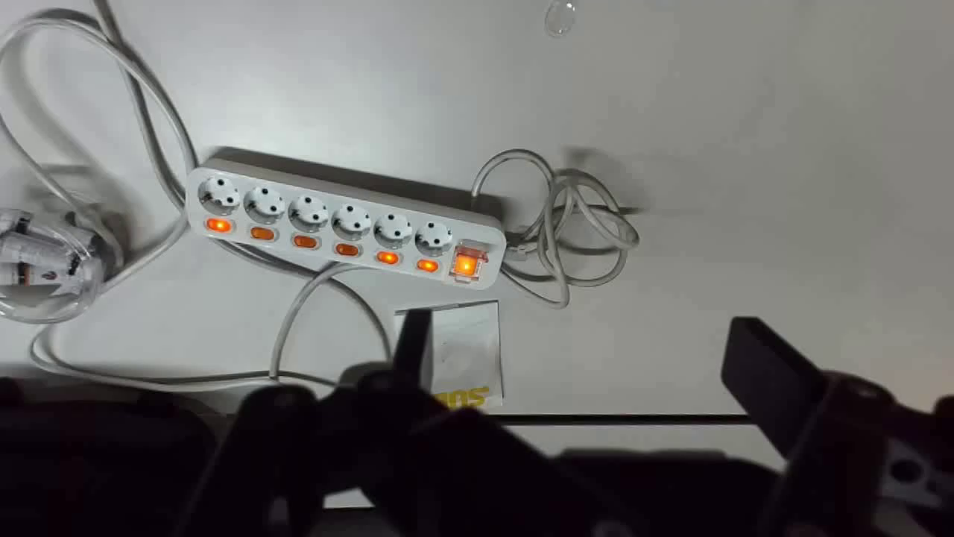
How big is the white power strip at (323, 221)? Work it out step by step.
Real span ≈ 31.2 cm
Edge pixels: (186, 193), (501, 259)
Span in the image = √((501 − 186)² + (259 − 193)²) = 322 px
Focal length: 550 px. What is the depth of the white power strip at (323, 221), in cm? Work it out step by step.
Depth = focal length × real span / span in the image = 550 × 31.2 / 322 = 53.3 cm
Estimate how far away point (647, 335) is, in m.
0.708
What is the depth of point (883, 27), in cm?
56.0
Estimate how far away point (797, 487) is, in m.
0.078
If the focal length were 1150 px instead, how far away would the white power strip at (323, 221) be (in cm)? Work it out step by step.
Depth = focal length × real span / span in the image = 1150 × 31.2 / 322 = 111.4 cm
